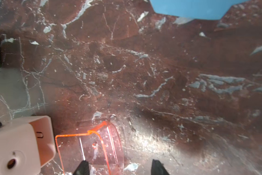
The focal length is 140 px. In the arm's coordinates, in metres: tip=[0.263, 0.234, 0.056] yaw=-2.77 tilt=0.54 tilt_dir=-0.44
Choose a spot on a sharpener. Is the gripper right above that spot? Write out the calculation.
Sharpener: at (1, 159)
Going straight down, the gripper lands at: (138, 139)
Gap right in the picture ≈ -0.106 m
Gap up in the picture ≈ -0.009 m
Picture right, in the arm's axes = (cos(yaw), sin(yaw)) = (cos(-2.77), sin(-2.77)) = (-0.932, -0.363)
Picture up, in the arm's axes = (-sin(yaw), cos(yaw)) = (0.363, -0.932)
Move = gap right × picture right + gap up × picture up = -0.106 × (-0.932, -0.363) + (-0.009) × (0.363, -0.932) = (0.096, 0.047) m
New position = tip + move = (0.263, 0.234) + (0.096, 0.047) = (0.359, 0.281) m
Distance to move = √(0.096² + 0.047²) = 0.107 m
Lined up (within 0.02 m)? 0.107 ≥ 0.02, so no
